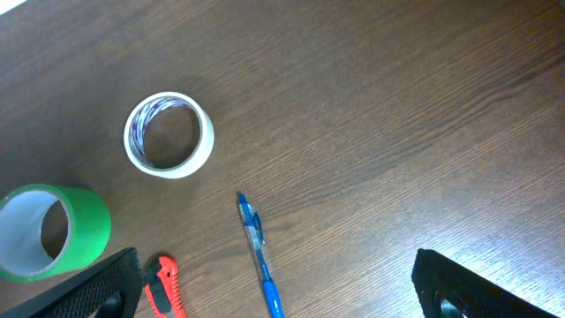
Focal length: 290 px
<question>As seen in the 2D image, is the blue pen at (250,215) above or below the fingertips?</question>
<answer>above</answer>
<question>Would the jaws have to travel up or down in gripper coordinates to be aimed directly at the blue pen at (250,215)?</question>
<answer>down</answer>
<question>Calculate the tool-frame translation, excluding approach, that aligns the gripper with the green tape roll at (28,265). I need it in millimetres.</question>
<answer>left 247 mm, down 140 mm</answer>
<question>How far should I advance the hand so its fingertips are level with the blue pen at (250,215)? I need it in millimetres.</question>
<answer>171 mm</answer>
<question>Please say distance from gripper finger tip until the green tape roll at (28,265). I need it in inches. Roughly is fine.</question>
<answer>12 in</answer>
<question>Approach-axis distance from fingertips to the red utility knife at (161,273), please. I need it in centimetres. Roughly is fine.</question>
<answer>14 cm</answer>
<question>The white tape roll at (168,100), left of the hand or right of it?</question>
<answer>left</answer>
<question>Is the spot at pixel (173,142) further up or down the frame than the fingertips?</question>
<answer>up</answer>
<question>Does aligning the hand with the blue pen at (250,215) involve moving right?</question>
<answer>no</answer>
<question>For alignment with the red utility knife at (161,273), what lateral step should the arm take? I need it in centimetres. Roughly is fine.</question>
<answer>left 12 cm</answer>
